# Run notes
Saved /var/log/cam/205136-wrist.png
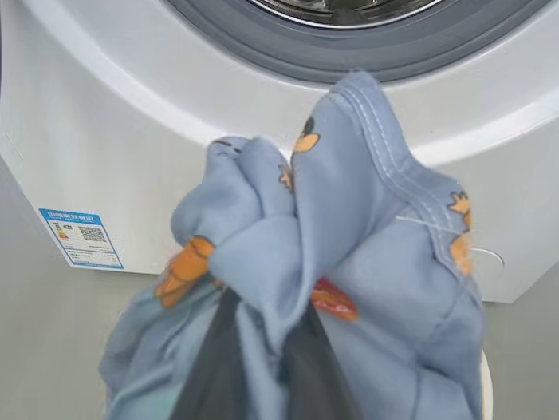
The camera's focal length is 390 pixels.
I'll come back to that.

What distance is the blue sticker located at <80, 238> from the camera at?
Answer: 17.4 in
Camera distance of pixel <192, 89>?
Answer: 12.2 in
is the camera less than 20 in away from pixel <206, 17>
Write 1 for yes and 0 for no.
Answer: 1
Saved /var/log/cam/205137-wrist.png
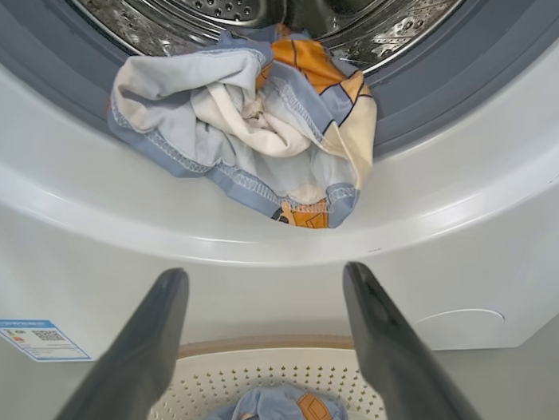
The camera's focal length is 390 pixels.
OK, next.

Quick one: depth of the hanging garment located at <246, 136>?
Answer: 8.0 in
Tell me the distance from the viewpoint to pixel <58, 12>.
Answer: 8.8 in
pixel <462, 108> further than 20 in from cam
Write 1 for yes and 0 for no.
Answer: 0
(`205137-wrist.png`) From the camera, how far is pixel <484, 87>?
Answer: 8.2 in
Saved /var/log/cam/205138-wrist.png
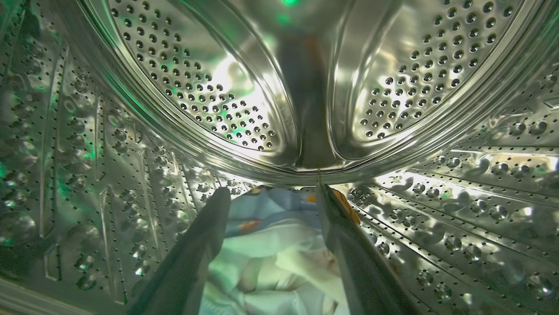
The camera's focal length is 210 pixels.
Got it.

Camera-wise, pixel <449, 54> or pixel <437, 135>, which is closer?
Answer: Pixel <449, 54>
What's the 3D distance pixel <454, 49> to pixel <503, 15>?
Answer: 1.9 in
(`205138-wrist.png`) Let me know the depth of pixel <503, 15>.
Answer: 7.5 in
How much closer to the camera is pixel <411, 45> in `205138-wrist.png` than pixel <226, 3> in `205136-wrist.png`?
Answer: 1.7 in
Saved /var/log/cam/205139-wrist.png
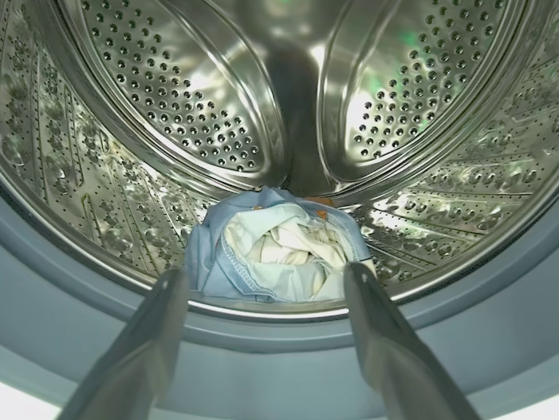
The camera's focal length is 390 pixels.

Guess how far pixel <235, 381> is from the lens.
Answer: 8.8 in
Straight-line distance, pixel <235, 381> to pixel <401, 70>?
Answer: 14.9 in
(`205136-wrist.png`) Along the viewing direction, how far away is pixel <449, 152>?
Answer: 13.0 in
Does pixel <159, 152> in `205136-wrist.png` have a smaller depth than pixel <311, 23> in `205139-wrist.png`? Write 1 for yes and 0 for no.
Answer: 1
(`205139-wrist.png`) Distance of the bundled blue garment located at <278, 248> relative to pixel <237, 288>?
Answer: 1.9 in
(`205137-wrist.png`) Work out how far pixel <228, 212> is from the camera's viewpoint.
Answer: 11.0 in
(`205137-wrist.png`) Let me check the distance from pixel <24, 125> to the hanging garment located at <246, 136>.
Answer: 5.0 in
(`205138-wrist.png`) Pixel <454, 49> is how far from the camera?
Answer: 8.5 in
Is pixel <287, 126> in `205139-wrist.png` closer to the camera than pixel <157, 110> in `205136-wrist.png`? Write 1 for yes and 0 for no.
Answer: 0
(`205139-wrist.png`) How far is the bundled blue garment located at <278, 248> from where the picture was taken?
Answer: 12.7 in
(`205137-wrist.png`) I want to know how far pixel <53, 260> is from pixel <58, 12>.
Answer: 6.7 in
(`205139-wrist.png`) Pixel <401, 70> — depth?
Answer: 17.6 in
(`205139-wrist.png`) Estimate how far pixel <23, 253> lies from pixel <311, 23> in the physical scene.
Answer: 14.1 in
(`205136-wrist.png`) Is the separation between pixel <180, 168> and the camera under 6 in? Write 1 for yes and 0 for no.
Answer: 0
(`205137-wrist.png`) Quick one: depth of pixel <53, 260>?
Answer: 11.3 in
